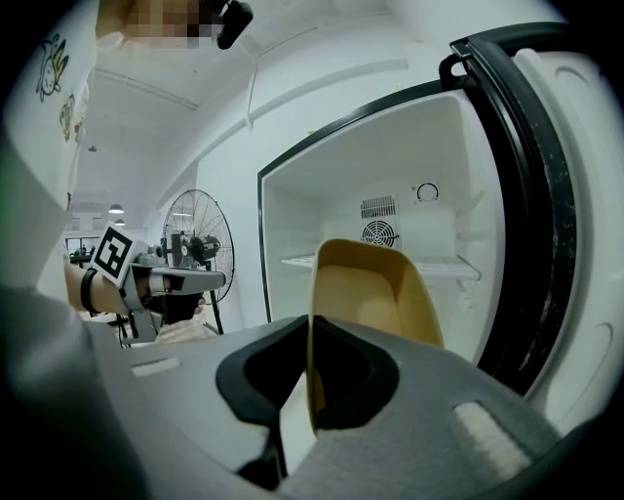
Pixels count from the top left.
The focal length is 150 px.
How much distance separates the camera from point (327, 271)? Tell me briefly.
0.158 m or so.
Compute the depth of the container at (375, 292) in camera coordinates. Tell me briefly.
Looks like 0.155 m.
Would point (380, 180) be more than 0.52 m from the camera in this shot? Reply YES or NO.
NO.
